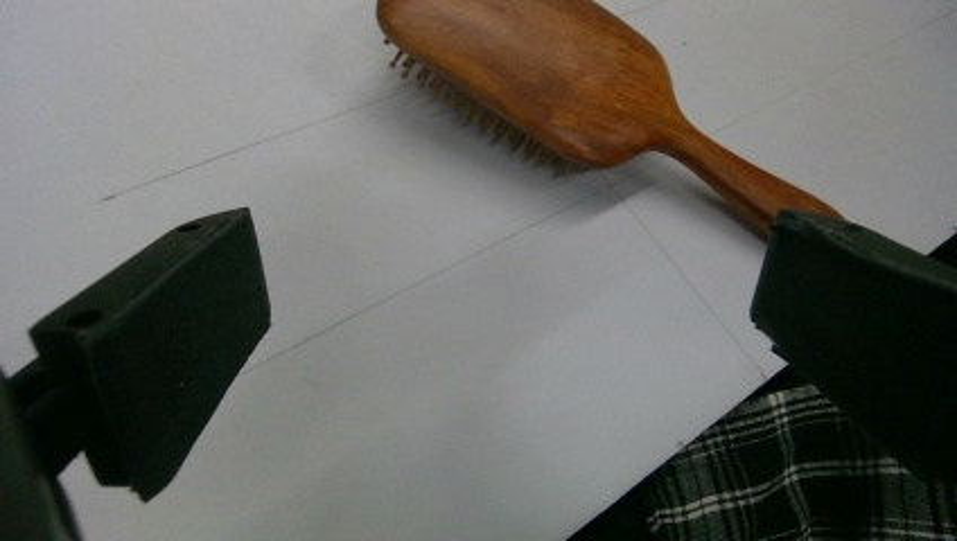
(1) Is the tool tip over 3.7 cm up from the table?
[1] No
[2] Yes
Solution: [2] Yes
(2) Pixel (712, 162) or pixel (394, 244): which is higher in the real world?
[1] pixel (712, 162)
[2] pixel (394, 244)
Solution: [1] pixel (712, 162)
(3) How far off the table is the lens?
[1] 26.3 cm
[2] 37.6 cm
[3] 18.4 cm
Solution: [3] 18.4 cm
